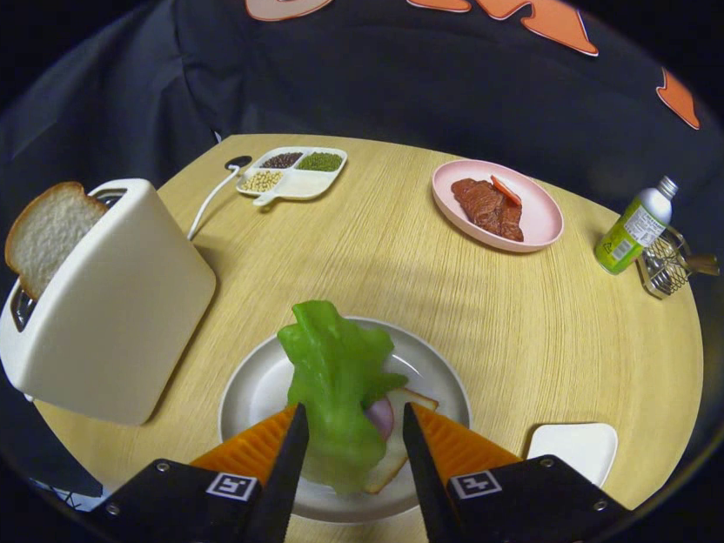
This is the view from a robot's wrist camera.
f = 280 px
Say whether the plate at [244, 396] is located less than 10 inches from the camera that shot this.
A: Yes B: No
A
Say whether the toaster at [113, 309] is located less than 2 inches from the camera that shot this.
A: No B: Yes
A
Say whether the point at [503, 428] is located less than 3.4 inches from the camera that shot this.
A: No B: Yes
A
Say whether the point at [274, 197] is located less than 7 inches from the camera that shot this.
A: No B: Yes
A
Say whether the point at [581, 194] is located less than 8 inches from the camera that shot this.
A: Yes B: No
B
